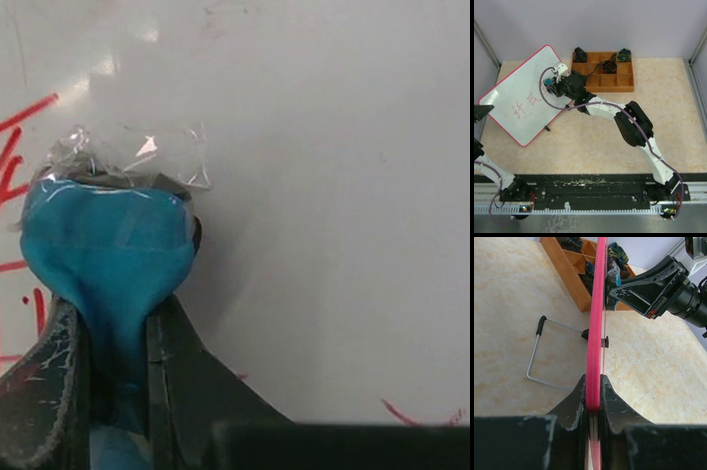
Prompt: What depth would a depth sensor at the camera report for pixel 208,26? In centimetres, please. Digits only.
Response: 12.7

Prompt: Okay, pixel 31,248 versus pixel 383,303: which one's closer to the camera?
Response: pixel 31,248

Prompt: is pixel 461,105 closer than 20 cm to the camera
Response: yes

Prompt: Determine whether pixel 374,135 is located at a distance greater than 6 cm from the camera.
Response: yes

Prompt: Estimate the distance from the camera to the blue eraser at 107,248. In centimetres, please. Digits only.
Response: 11.8

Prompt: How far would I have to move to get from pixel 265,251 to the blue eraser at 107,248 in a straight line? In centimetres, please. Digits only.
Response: 4.0

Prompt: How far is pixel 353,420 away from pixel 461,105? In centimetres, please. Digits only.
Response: 7.5

